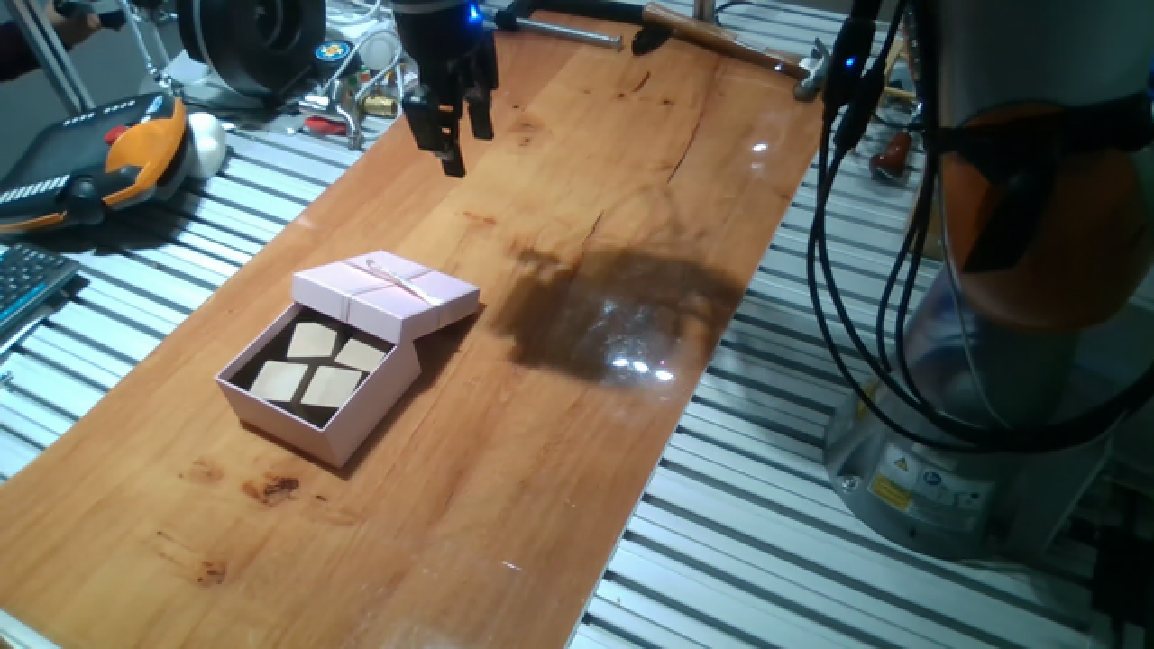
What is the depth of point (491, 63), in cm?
81.9
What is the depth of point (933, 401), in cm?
67.4
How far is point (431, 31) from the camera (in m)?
0.708
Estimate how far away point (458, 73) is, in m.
0.758
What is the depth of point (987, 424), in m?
0.656
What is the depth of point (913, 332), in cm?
69.6
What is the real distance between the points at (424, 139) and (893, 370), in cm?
46.6
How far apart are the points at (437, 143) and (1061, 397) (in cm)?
56.5
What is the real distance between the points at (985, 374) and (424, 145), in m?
0.520
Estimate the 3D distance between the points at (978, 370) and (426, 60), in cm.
52.9
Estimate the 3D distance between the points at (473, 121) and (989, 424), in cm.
55.4
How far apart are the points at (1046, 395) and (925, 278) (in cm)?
13.1
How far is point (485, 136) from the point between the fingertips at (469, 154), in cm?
3.1
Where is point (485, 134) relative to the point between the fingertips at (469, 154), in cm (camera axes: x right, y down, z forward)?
1.5, -2.3, 1.4
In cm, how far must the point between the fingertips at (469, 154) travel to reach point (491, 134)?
3.3
